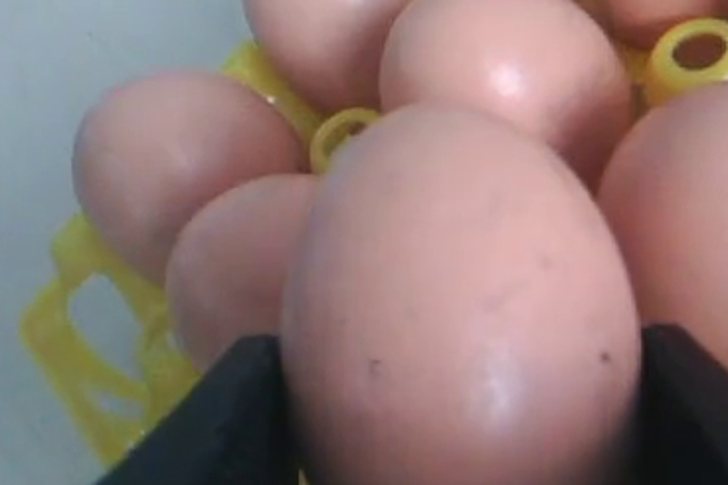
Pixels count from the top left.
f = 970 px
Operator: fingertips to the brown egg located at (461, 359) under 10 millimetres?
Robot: No.
